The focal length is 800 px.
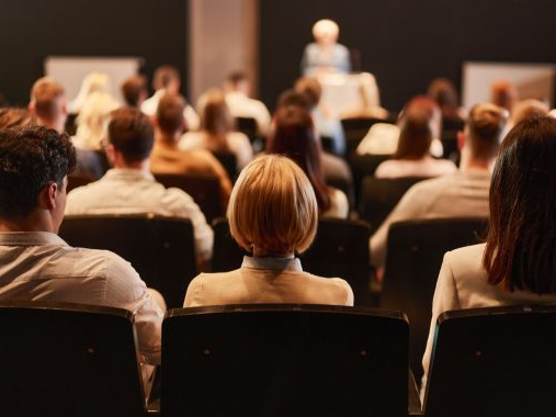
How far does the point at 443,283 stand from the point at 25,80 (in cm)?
1123

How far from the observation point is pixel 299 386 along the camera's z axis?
1.65 m

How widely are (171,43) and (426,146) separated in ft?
27.4

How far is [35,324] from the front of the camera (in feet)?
5.27

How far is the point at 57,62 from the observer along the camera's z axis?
11801 mm

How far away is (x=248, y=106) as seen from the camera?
8.78 m

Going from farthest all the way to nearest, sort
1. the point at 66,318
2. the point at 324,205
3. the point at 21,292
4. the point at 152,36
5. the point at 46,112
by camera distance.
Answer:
the point at 152,36, the point at 46,112, the point at 324,205, the point at 21,292, the point at 66,318

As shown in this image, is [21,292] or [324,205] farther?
[324,205]

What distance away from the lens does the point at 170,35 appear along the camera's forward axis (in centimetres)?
1200

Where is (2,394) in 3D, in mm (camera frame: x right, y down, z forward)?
(-571, 386, 1670)

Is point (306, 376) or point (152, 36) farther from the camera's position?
point (152, 36)

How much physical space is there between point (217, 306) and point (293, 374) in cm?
21

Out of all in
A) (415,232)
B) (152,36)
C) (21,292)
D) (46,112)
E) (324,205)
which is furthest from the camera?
(152,36)

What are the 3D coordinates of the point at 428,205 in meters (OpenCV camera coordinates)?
(0.61, -0.01, 3.25)

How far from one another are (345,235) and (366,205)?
3.39 ft

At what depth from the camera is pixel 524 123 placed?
1947 millimetres

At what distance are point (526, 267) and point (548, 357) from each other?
1.04 feet

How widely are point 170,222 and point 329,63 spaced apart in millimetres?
7363

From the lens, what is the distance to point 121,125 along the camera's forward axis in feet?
10.8

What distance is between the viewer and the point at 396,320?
1.59 metres

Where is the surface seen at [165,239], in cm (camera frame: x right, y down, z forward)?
(-40, 11, 284)

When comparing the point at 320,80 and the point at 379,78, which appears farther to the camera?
the point at 379,78

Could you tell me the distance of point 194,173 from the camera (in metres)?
4.02
